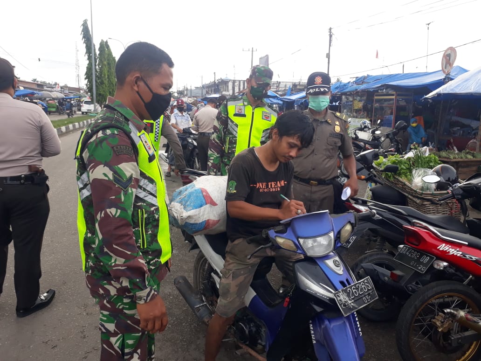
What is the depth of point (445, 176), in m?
3.117
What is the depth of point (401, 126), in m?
6.740
